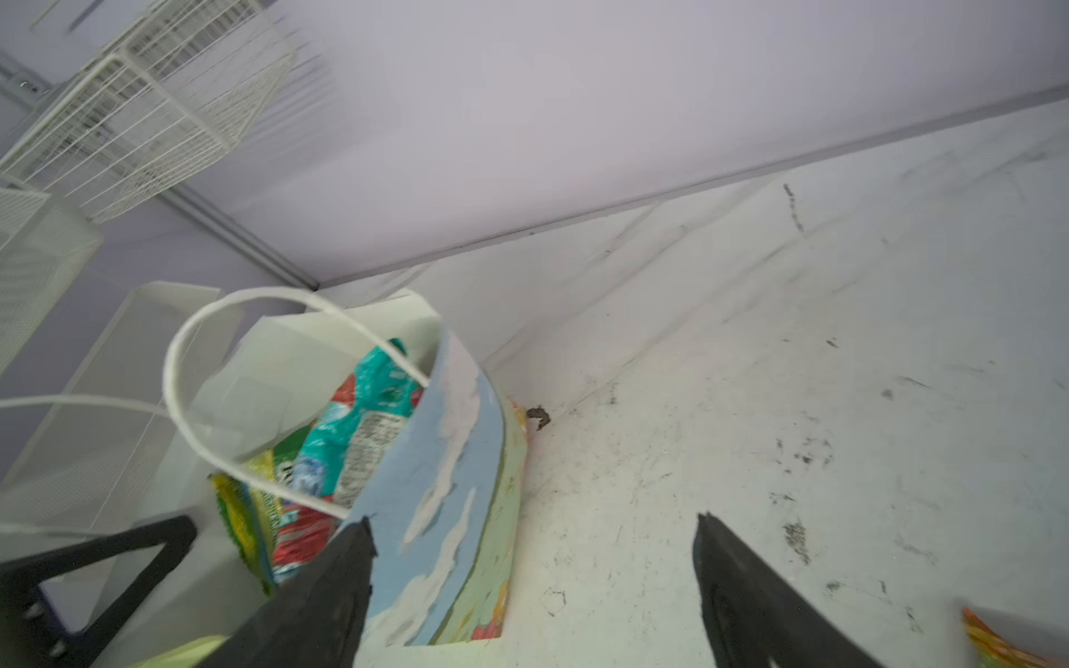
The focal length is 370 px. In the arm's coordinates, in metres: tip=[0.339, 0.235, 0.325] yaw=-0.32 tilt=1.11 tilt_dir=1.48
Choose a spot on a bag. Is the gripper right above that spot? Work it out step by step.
Bag: pixel (451, 462)
Going straight down, the gripper lands at: (674, 582)
Gap right in the image ≈ -0.097 m
Gap up in the image ≈ 0.052 m
Image right, in the arm's axes = (cos(yaw), sin(yaw)) = (cos(-0.32), sin(-0.32)) = (0.949, -0.315)
Image up, in the arm's axes = (-sin(yaw), cos(yaw)) = (0.315, 0.949)
Move = gap right × image right + gap up × image up = -0.097 × (0.949, -0.315) + 0.052 × (0.315, 0.949) = (-0.076, 0.080) m
Target = tip + move = (0.339, 0.235) + (-0.076, 0.080) = (0.263, 0.315) m
Length of the move = √((-0.076)² + 0.080²) = 0.110 m
Lined up (within 0.02 m)? 0.110 ≥ 0.02, so no
